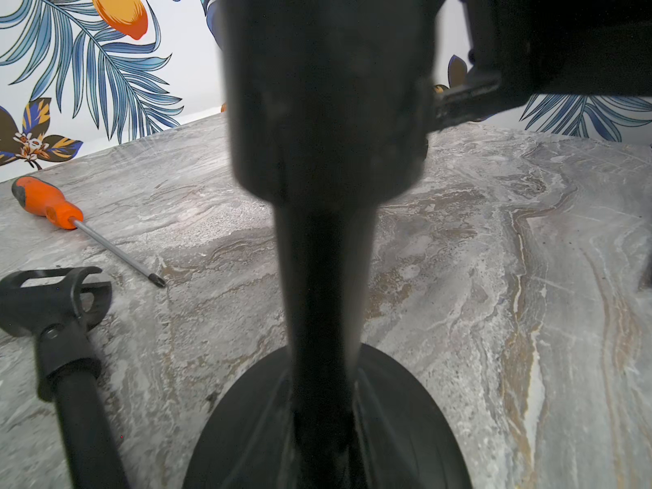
How far is it from the fingertips to the screwdriver located at (42, 199)? I need it in millimetres. A rough figure will do. Answer in a sentence. From the fingertips, the distance to the screwdriver located at (42, 199) comes to 335 millimeters.
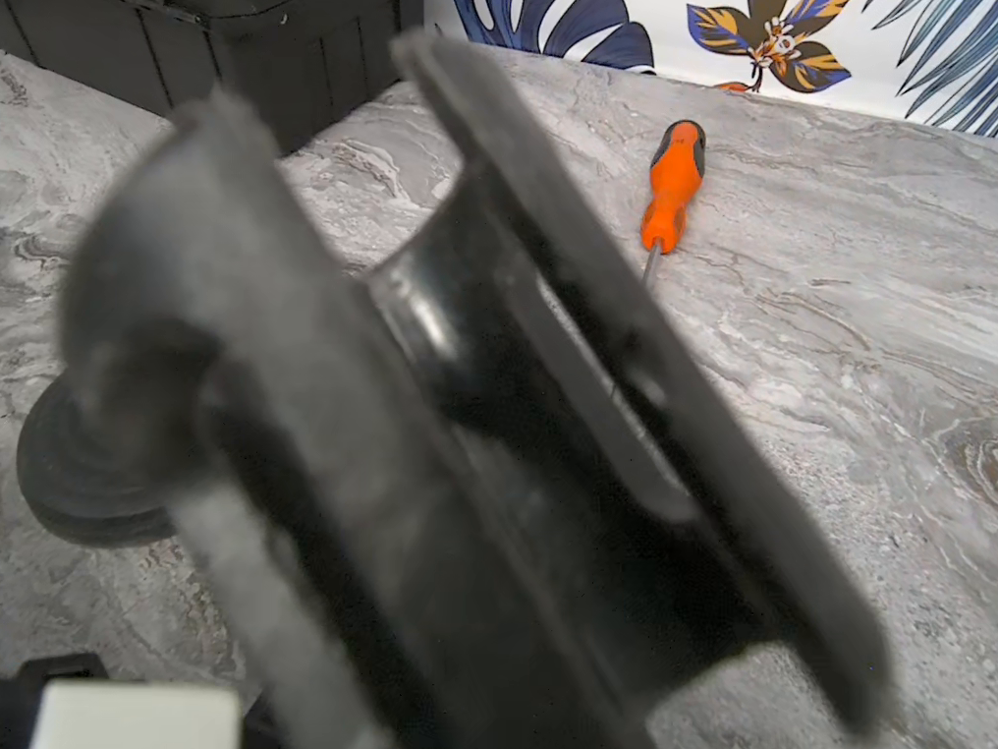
How far is it from the fingertips to the screwdriver located at (677, 170)? I need it in millimetres. A rough figure will do. Answer in a sentence. From the fingertips, the distance to the screwdriver located at (677, 170) comes to 360 millimeters.
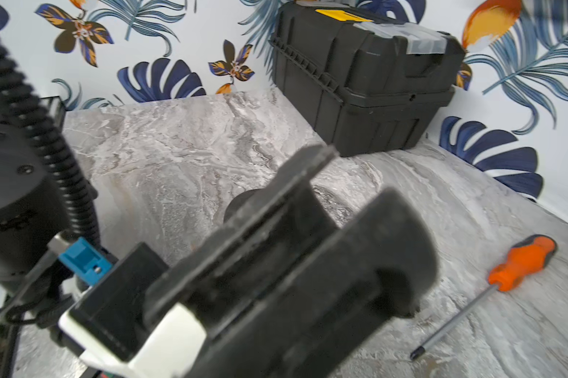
How far is it from the fingertips to the screwdriver located at (529, 256)? I need it in millimetres. A rough figure will do. Answer in a sentence. From the fingertips, the distance to the screwdriver located at (529, 256) comes to 372 millimeters.
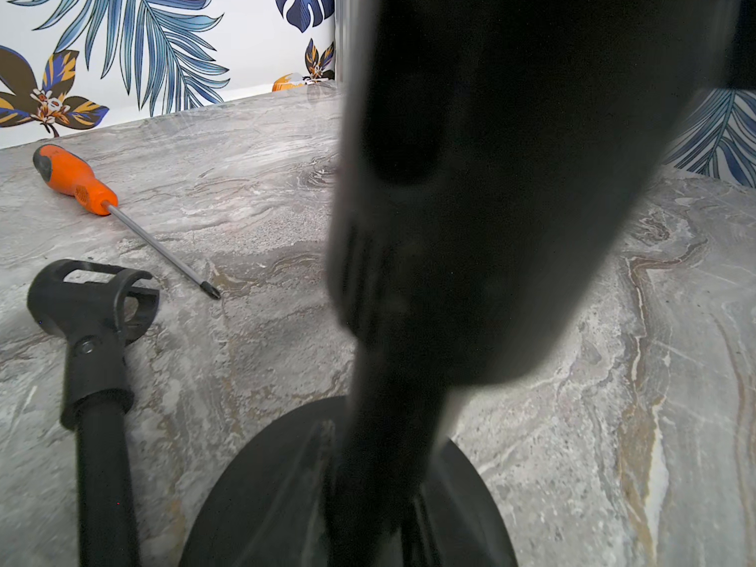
How far is it from the fingertips to the screwdriver located at (67, 173)? I need it in millimetres. A rough figure will do. Answer in a sentence. From the fingertips, the distance to the screwdriver located at (67, 173) comes to 324 millimeters.
